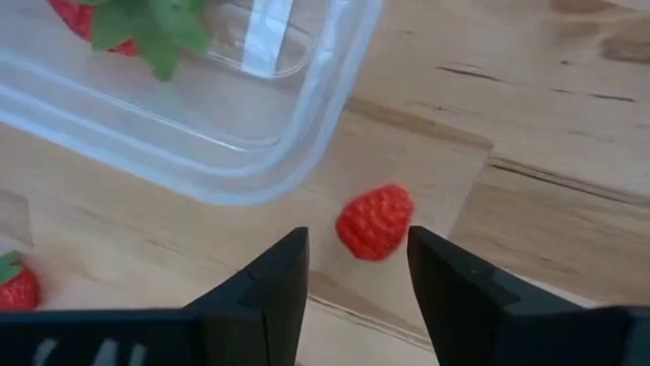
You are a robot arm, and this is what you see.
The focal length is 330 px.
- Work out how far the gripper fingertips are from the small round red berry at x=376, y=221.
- 15 millimetres.
